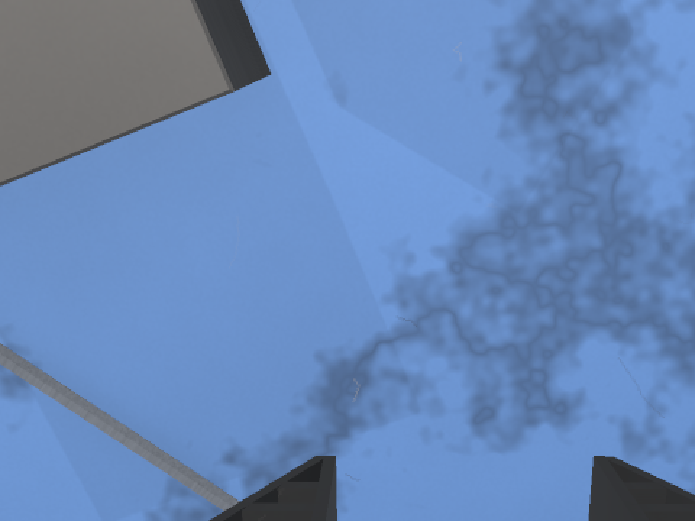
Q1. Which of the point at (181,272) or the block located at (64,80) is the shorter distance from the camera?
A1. The block located at (64,80)

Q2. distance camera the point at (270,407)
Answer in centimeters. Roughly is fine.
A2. 17 centimeters

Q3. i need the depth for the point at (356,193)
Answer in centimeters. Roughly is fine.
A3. 16 centimeters

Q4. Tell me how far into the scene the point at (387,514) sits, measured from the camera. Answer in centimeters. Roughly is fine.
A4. 17 centimeters

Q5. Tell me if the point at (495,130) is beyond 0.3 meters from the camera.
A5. No

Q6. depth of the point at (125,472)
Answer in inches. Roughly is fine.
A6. 7 inches

